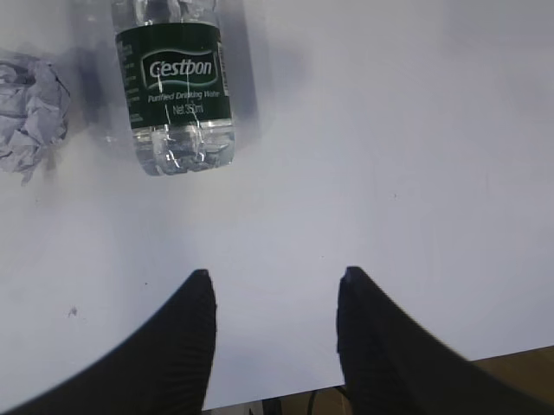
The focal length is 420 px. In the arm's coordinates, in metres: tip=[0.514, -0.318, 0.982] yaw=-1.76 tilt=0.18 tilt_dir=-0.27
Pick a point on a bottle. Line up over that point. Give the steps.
Bottle: at (168, 39)
Going straight down, the gripper lands at: (265, 162)
Error right in the picture: about -0.053 m
Error up in the picture: about 0.078 m
Picture right, in the arm's axes = (cos(yaw), sin(yaw)) = (cos(-1.76), sin(-1.76)) = (-0.188, -0.982)
Picture up, in the arm's axes = (-sin(yaw), cos(yaw)) = (0.982, -0.188)
Move = error right * picture right + error up * picture up = -0.053 * (-0.188, -0.982) + 0.078 * (0.982, -0.188) = (0.087, 0.037) m
New position = tip + move = (0.514, -0.318) + (0.087, 0.037) = (0.601, -0.281) m
Length of the move = sqrt(0.087^2 + 0.037^2) = 0.095 m
Lined up to begin with (within 0.02 m)? 0.095 >= 0.02, so no
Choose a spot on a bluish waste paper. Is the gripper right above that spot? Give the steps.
Bluish waste paper: at (33, 94)
Going straight down, the gripper lands at: (265, 162)
Error right in the picture: about -0.131 m
Error up in the picture: about 0.047 m
Picture right, in the arm's axes = (cos(yaw), sin(yaw)) = (cos(-1.76), sin(-1.76)) = (-0.188, -0.982)
Picture up, in the arm's axes = (-sin(yaw), cos(yaw)) = (0.982, -0.188)
Move = error right * picture right + error up * picture up = -0.131 * (-0.188, -0.982) + 0.047 * (0.982, -0.188) = (0.071, 0.120) m
New position = tip + move = (0.514, -0.318) + (0.071, 0.120) = (0.585, -0.198) m
Length of the move = sqrt(0.071^2 + 0.120^2) = 0.139 m
Lined up (within 0.02 m)? 0.139 >= 0.02, so no
